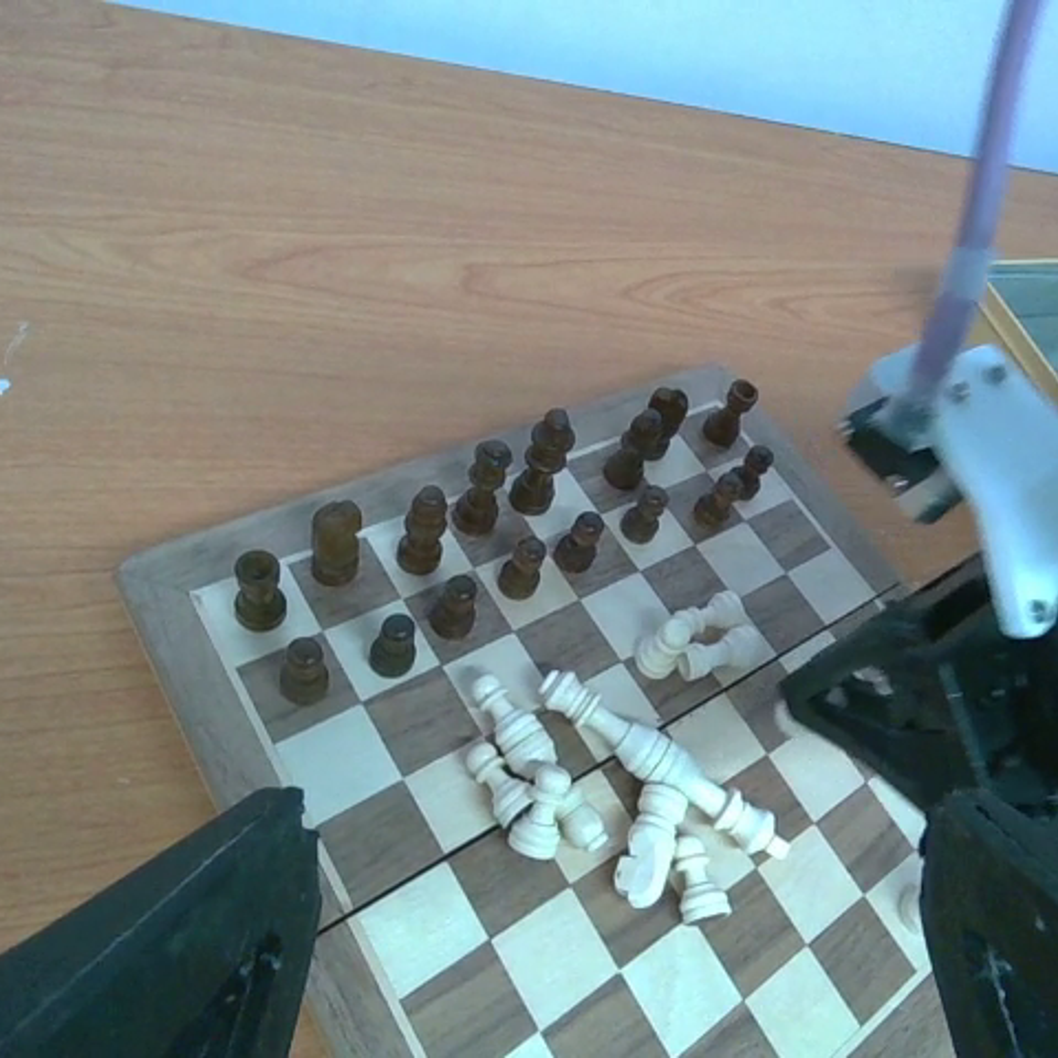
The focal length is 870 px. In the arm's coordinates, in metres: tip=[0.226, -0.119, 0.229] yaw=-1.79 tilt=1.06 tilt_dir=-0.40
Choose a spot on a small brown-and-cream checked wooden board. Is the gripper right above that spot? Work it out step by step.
Small brown-and-cream checked wooden board: pixel (463, 946)
Going straight down, the gripper lands at: (413, 1013)
Gap right in the picture ≈ 0.012 m
Gap up in the picture ≈ 0.018 m
Picture right, in the arm's axes = (cos(yaw), sin(yaw)) = (cos(-1.79), sin(-1.79)) = (-0.217, -0.976)
Picture up, in the arm's axes = (-sin(yaw), cos(yaw)) = (0.976, -0.217)
Move = gap right × picture right + gap up × picture up = 0.012 × (-0.217, -0.976) + 0.018 × (0.976, -0.217) = (0.015, -0.016) m
Goal = tip + move = (0.226, -0.119) + (0.015, -0.016) = (0.241, -0.135) m
Length of the move = √(0.015² + (-0.016)²) = 0.022 m
Lined up (within 0.02 m)? 0.022 ≥ 0.02, so no
